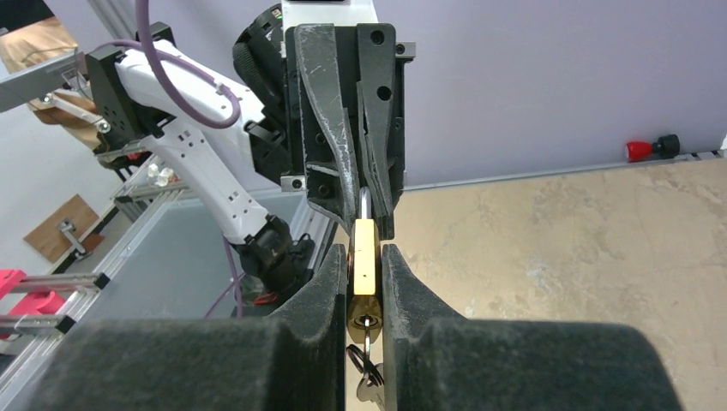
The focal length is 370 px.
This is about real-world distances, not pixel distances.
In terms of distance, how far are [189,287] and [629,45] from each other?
0.90 m

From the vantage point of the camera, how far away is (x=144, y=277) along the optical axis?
0.81 meters

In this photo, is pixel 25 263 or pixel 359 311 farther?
pixel 25 263

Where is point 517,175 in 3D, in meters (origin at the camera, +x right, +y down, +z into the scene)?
(0.298, -0.074, 0.754)

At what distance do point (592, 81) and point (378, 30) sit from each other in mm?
587

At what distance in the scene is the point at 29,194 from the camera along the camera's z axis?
239.9 cm

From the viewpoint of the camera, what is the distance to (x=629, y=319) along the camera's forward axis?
46.9 centimetres

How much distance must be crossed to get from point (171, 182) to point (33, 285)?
1.529 feet

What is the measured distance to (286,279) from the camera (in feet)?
2.10

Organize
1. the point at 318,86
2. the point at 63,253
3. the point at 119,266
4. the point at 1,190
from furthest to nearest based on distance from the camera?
the point at 63,253, the point at 1,190, the point at 119,266, the point at 318,86

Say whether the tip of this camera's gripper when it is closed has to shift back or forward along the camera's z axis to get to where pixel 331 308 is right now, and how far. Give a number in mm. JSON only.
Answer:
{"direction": "back", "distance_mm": 67}

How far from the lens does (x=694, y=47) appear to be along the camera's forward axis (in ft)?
1.89

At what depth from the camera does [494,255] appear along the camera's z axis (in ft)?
1.98

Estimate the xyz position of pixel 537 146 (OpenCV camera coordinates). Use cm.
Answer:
(33.1, -12.9, 73.7)

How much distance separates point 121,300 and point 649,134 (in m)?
1.10

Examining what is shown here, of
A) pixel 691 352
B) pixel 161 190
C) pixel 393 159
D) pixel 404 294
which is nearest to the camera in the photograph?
pixel 404 294

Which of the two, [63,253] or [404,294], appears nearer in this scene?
[404,294]

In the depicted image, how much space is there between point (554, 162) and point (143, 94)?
713 mm

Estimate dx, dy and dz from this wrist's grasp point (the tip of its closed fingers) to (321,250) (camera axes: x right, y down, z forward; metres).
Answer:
(-0.095, 0.061, 0.583)

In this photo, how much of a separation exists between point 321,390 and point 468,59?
2.224 ft

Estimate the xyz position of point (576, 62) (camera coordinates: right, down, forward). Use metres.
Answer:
(0.345, -0.251, 0.618)

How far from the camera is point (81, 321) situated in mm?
758

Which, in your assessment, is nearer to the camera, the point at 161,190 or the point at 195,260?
the point at 195,260

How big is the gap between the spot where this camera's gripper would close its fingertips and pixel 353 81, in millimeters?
101

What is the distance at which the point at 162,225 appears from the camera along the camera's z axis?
96.3 cm

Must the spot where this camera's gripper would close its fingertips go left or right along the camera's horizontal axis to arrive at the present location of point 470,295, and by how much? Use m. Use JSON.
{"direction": "right", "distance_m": 0.152}

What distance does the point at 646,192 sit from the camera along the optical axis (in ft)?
2.00
